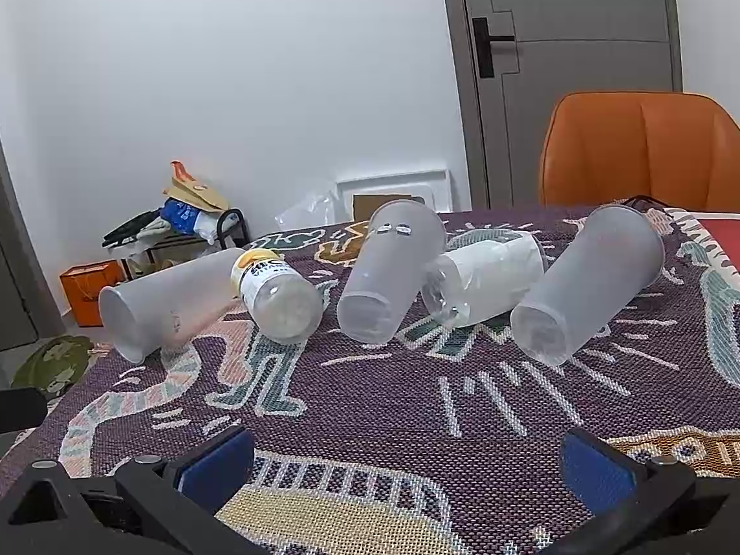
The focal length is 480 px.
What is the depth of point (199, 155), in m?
1.901
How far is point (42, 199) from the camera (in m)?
2.085
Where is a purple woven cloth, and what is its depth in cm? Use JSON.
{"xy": [415, 449], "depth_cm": 29.9}
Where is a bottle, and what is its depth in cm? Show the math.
Pixel: (286, 306)
Edges: (253, 320), (296, 271)
Size in the image = sqrt((296 - 253)**2 + (320 - 271)**2) = 65 px
Real size ~ 5.7 cm
Depth = focal length * real size / size in the image = 480 * 5.7 / 65 = 42.1 cm
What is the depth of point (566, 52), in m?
1.496
